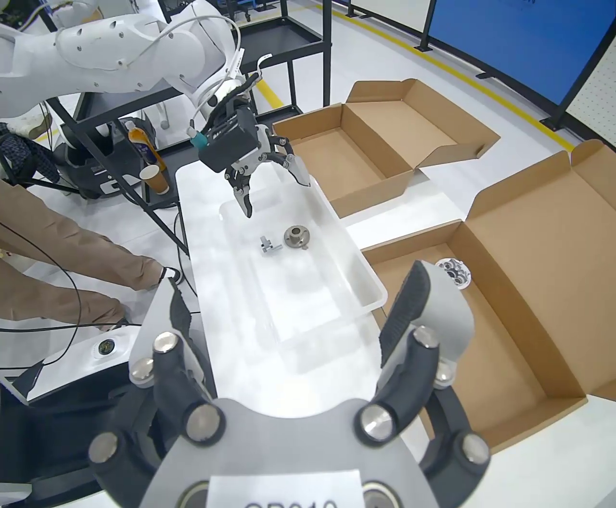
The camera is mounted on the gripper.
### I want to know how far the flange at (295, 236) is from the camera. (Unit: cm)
47.7 cm from the camera.

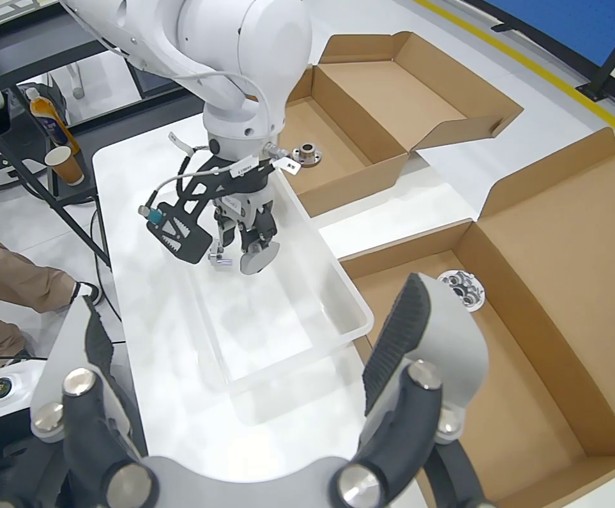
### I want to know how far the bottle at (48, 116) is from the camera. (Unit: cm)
77.5 cm from the camera.

